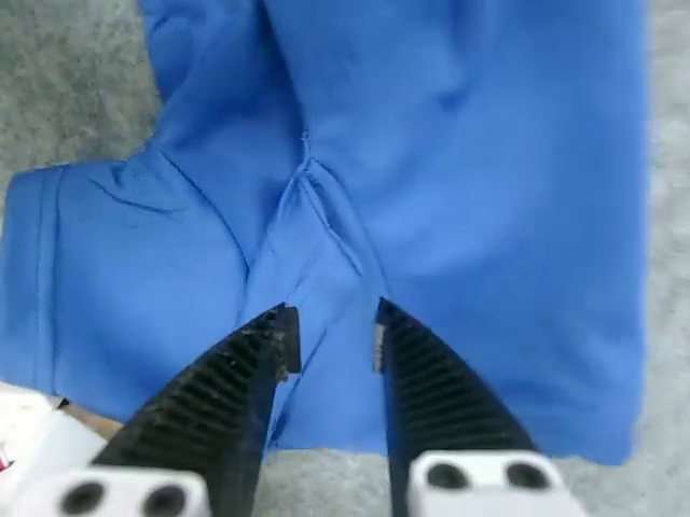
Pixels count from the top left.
**Question:** which is nearer, the point at (510, 344) or the point at (371, 126)
[A] the point at (510, 344) [B] the point at (371, 126)
**Answer:** [B]

**Question:** In terms of distance from the camera, by what margin does the point at (289, 416) exceed the point at (53, 279) in centimetres? A rough figure will do.
**Answer:** 3cm

**Question:** What's the depth of the point at (484, 429) in this frame?
[A] 13cm [B] 19cm [C] 9cm [D] 29cm
**Answer:** [C]

**Question:** Given 7.7cm, is the point at (369, 151) nearer the camera than that?
[A] No [B] Yes
**Answer:** [A]

